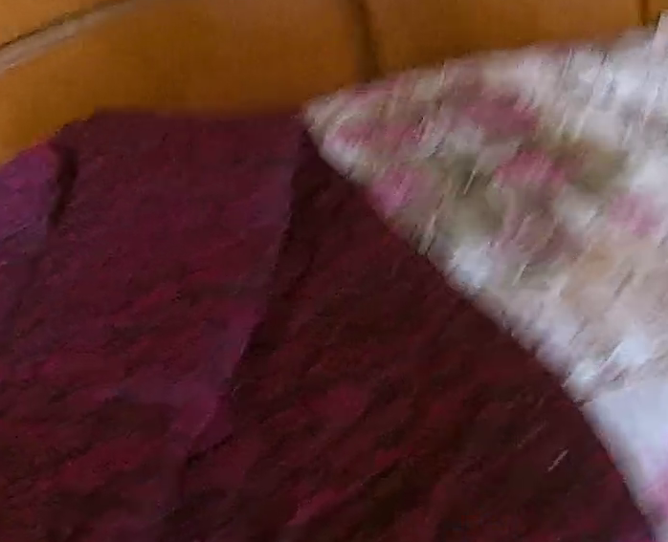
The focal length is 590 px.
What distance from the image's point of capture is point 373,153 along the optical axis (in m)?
0.41

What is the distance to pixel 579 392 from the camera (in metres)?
0.23

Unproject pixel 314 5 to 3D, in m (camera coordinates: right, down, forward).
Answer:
(-0.004, -0.261, 0.544)

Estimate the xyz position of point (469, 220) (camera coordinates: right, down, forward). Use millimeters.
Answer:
(79, -31, 339)

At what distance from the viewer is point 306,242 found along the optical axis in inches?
13.00

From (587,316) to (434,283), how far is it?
3.11 inches

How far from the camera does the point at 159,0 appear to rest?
1.618 ft

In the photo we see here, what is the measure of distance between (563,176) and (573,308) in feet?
0.43

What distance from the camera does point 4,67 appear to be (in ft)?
1.55

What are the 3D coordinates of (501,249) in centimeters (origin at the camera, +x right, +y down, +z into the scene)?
(9.1, -1.4, 31.4)

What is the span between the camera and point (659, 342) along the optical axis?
248 millimetres

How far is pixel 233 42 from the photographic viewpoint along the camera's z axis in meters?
0.54

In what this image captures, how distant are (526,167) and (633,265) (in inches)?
4.28

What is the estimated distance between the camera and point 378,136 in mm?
424

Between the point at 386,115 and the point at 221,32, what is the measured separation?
7.65 inches

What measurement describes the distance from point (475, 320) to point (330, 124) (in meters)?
0.23

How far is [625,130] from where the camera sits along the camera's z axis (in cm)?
41.5

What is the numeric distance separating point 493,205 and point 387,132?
0.12 meters
